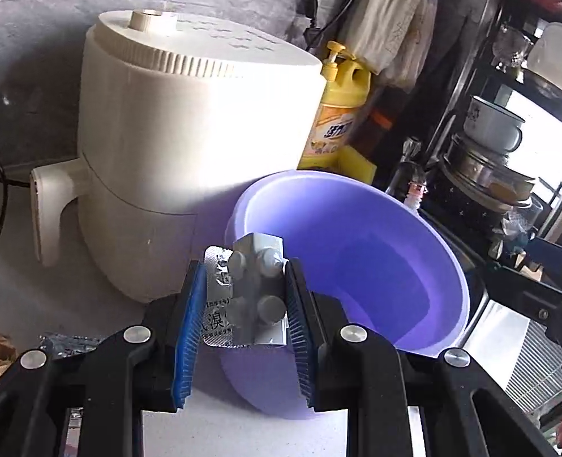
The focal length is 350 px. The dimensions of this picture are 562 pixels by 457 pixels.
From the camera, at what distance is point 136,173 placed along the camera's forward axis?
0.235m

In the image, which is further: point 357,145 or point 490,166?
point 357,145

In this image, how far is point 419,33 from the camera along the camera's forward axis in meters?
0.578

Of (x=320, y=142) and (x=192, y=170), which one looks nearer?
(x=192, y=170)

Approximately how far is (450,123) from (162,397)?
776mm

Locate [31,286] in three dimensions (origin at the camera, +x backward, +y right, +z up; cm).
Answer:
(-29.4, -25.7, -7.1)

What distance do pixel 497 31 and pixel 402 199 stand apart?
16.19 inches

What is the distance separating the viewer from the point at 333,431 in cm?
29.7

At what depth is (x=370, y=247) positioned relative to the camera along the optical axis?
0.343 metres

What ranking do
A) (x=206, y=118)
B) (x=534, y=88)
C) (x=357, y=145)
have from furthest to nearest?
(x=357, y=145), (x=534, y=88), (x=206, y=118)

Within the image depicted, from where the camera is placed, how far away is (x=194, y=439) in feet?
0.834

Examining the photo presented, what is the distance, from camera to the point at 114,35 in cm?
19.9

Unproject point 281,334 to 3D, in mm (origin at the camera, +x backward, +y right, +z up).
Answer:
(-119, 1, -37)

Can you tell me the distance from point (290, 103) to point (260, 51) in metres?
0.049

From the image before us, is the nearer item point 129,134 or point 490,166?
point 129,134

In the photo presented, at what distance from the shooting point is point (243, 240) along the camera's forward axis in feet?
0.430

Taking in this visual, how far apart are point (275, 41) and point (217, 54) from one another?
5.25 inches

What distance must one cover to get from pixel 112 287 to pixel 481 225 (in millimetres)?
661

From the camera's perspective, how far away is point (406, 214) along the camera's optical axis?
31.5cm

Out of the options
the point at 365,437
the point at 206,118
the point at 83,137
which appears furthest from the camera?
the point at 83,137

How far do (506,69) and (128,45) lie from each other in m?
0.694

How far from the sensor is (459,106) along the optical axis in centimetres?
66.2

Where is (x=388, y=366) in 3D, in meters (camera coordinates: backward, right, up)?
(-0.072, 0.024, -0.031)
